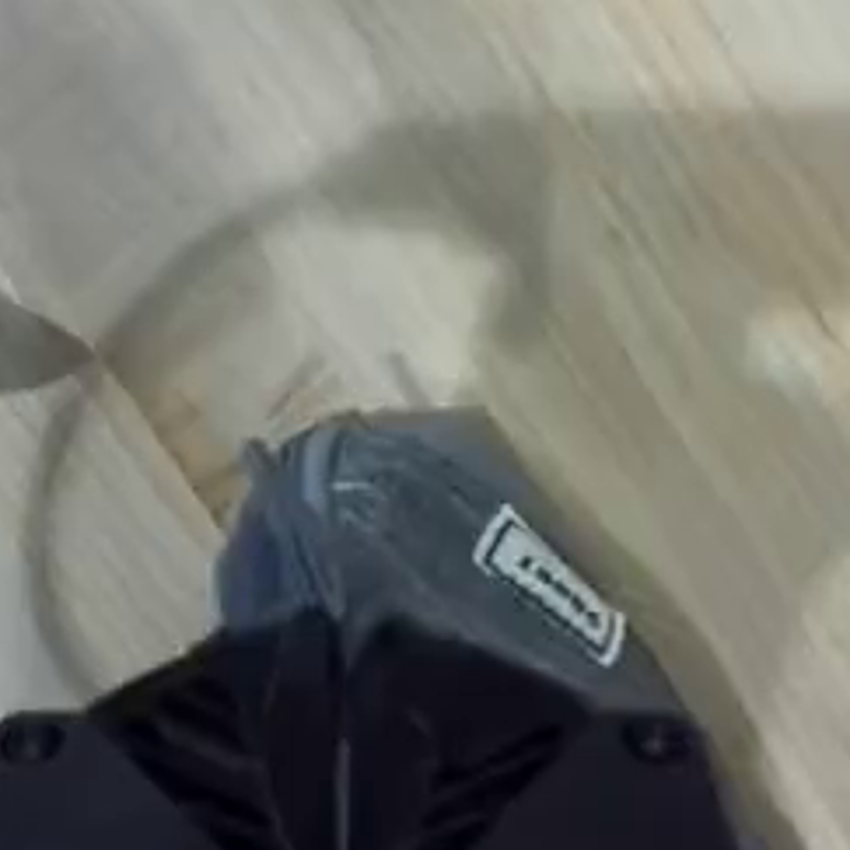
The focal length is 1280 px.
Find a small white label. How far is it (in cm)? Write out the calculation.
Pixel: (515, 557)
Edge pixels: (486, 529), (617, 655)
Span in pixels = √((617 - 486)² + (655 - 529)²) = 182 px
Actual span ≈ 3.4 cm
Depth = focal length × actual span / span in pixels = 1280 × 3.4 / 182 = 23.9 cm
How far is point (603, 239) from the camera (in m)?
0.291
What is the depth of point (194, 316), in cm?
30.6
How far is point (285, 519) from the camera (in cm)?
23.2
